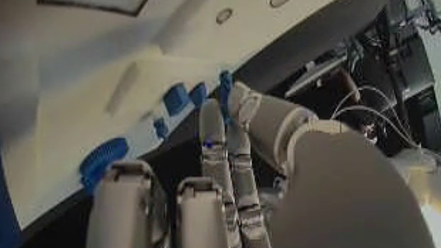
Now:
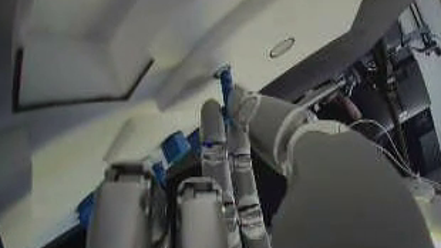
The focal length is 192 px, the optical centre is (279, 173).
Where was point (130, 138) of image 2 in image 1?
[133, 86]
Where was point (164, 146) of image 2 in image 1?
[166, 98]
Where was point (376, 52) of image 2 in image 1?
[379, 25]
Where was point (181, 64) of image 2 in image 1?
[185, 3]
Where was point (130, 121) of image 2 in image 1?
[133, 66]
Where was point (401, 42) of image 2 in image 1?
[406, 18]
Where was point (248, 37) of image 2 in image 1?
out of view
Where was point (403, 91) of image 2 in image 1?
[407, 68]
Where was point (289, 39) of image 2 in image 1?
out of view
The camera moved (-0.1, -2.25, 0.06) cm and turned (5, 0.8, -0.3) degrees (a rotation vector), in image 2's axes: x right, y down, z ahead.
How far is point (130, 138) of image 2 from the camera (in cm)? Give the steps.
Match in image 1: (133, 86)
Lens distortion: too large to triangulate
Depth by eye ≈ 11.5 cm
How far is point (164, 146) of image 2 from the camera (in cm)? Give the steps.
Match in image 1: (166, 98)
Lens distortion: too large to triangulate
Depth by eye ≈ 16.1 cm
